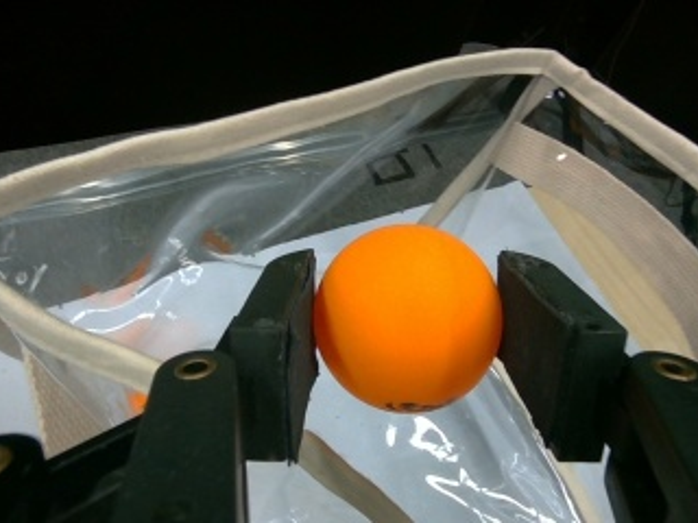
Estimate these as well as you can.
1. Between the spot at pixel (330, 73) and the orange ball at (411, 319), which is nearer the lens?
That would be the orange ball at (411, 319).
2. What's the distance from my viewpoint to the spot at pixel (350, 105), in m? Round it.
It's roughly 0.16 meters from the lens.
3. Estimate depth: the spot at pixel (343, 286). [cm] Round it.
About 9 centimeters.
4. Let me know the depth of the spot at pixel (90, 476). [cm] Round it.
It's about 6 centimeters away.
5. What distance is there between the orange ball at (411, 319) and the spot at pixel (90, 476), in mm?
~54 millimeters
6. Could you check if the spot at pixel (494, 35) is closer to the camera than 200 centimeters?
Yes
